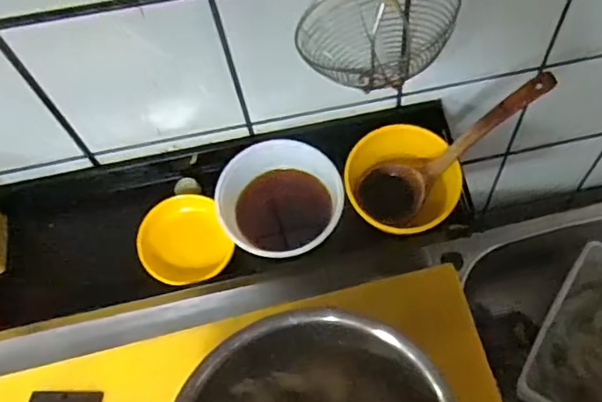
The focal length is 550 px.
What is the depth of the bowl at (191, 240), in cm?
53.6
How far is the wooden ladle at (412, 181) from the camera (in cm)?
51.0
